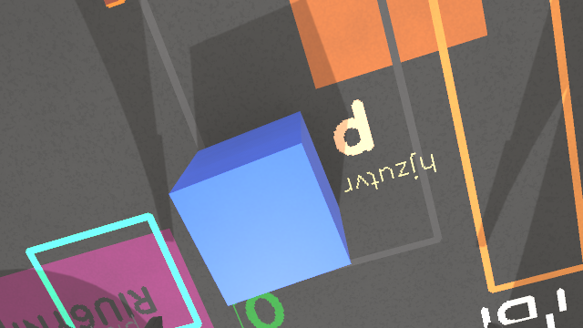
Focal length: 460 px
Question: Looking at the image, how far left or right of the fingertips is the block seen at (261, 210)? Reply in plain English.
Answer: The lateral shift required before the jaws line up with the block seen at (261, 210) is 0.7 in left.

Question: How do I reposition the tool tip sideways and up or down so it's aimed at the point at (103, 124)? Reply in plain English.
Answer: In the plane perpendicular to the gripper's axis, the tool must move to align with the point at (103, 124) by 2.6 in left and 2.2 in up.

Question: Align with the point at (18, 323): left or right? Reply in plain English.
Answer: Relative to my fingers, the point at (18, 323) is on my left.

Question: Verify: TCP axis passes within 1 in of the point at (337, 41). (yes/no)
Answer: no

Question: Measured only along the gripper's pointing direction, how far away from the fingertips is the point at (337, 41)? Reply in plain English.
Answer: The along-axis distance from the fingertips to the point at (337, 41) works out to 0.7 in.

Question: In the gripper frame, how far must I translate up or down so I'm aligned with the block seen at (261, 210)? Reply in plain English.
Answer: In the tool frame, the up-or-down offset from the tool line to the block seen at (261, 210) is 1.7 in up.

